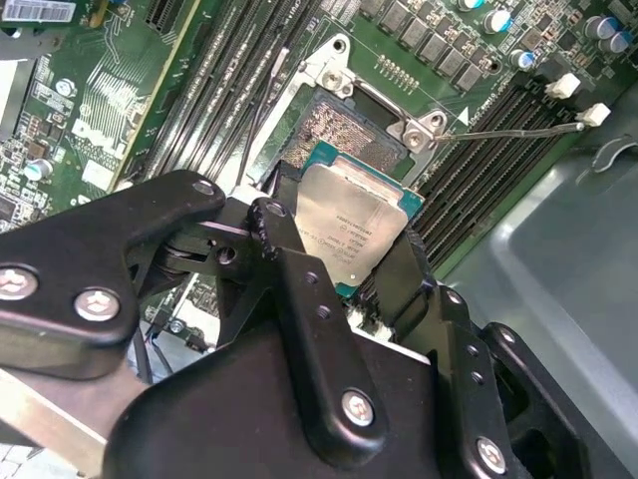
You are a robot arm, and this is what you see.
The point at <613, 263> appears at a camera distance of 149 mm.
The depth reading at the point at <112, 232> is 77 mm.
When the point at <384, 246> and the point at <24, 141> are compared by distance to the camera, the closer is the point at <384, 246>.
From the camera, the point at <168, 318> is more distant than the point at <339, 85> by 69 mm.
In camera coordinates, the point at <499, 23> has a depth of 160 mm.
